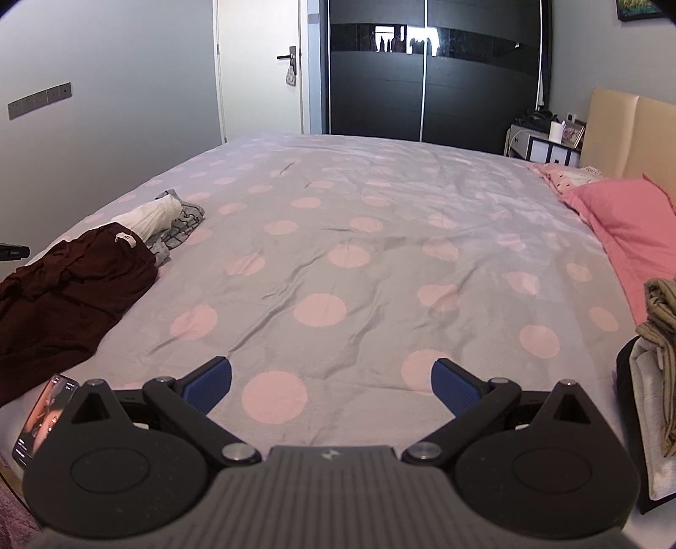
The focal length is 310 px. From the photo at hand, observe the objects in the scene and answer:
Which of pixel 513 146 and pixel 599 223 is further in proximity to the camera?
pixel 513 146

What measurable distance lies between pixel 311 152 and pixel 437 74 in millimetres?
1491

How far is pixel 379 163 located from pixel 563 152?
1177mm

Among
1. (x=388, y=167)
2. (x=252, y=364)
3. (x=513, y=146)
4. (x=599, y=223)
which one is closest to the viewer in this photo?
(x=252, y=364)

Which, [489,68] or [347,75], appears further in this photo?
[347,75]

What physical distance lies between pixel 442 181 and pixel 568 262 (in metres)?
0.481

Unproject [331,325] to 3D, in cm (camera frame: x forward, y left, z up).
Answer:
(41.4, 0.1, -5.4)

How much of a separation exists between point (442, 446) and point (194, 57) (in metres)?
2.814

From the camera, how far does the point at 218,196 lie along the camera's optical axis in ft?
2.659

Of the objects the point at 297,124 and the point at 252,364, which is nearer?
the point at 252,364

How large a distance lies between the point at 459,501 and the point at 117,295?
52.8 centimetres

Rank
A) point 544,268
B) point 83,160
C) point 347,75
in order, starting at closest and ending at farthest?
point 544,268 → point 83,160 → point 347,75

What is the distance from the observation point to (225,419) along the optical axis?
0.978ft

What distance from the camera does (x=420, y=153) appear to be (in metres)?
1.206

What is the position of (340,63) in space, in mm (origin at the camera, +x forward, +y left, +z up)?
(1998, -67, 1698)

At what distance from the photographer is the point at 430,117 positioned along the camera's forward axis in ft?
6.780

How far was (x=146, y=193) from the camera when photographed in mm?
905

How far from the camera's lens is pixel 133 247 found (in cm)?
48.7

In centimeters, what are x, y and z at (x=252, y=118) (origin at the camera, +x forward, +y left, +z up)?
(238.1, 68.2, 141.9)

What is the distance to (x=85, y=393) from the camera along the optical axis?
2.62 inches

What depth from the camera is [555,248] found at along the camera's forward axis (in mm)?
586

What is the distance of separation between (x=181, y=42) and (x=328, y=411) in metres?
2.645

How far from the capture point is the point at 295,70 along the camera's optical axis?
2048mm
